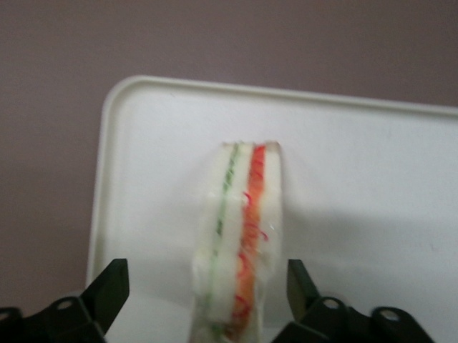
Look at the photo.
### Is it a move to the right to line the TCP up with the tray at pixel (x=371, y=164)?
Yep

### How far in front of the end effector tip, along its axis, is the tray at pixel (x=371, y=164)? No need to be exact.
The approach depth from the fingertips to the tray at pixel (x=371, y=164) is about 0.07 meters.

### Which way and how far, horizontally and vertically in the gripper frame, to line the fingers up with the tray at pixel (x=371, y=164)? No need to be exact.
To center the tray at pixel (x=371, y=164) on the tool axis, the gripper moves 0.13 meters right and 0.05 meters up.

